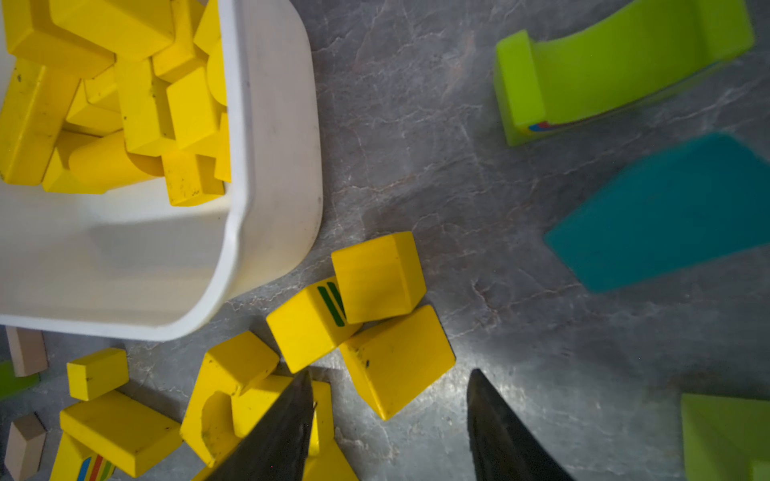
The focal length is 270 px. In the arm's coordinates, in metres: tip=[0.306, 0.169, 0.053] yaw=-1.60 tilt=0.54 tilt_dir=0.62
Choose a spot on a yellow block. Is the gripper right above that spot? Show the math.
Yellow block: at (396, 360)
Going straight down, the gripper lands at: (406, 356)
Error right in the picture ≈ -0.004 m
Error up in the picture ≈ -0.001 m
Picture right, in the arm's axes = (cos(yaw), sin(yaw)) = (cos(-1.60), sin(-1.60)) = (-0.029, -1.000)
Picture up, in the arm's axes = (-sin(yaw), cos(yaw)) = (1.000, -0.029)
Move = error right · picture right + error up · picture up = -0.004 · (-0.029, -1.000) + (-0.001) · (1.000, -0.029) = (-0.001, 0.004) m
New position = tip + move = (0.306, 0.169) + (-0.001, 0.004) = (0.305, 0.173) m
Distance to move = √((-0.001)² + 0.004²) = 0.004 m
Lined up (within 0.02 m)? 0.004 < 0.02, so yes
